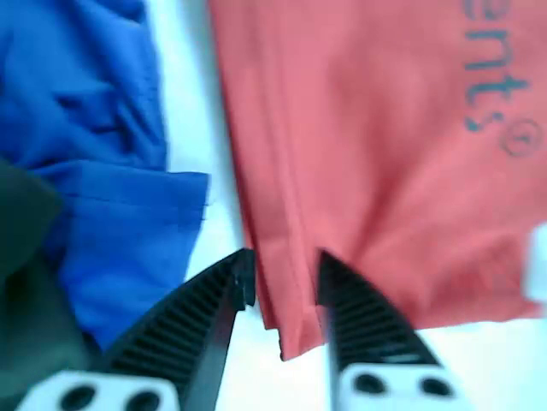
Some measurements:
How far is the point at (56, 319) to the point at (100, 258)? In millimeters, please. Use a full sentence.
The real-world distance between the point at (56, 319) and the point at (100, 258) is approximately 22 mm.
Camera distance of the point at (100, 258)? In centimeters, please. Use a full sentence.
The distance from the camera to the point at (100, 258) is 12.8 cm.
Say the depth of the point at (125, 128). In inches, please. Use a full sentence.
The estimated depth of the point at (125, 128) from the camera is 4.8 in.
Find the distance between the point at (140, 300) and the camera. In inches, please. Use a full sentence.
The distance from the camera to the point at (140, 300) is 5.8 in.
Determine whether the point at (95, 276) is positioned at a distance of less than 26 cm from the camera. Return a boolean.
true
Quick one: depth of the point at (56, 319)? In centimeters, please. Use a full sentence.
From where the picture was taken, the point at (56, 319) is about 11.9 cm away.
